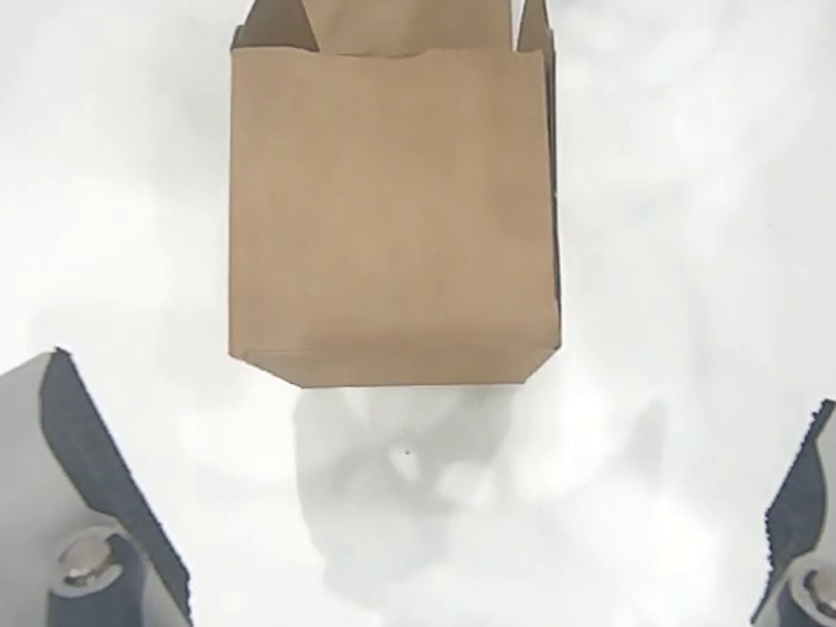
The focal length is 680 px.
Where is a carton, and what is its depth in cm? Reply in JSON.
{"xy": [393, 213], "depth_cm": 16.9}
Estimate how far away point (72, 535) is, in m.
0.080
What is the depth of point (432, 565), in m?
0.237
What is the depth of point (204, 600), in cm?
23.0
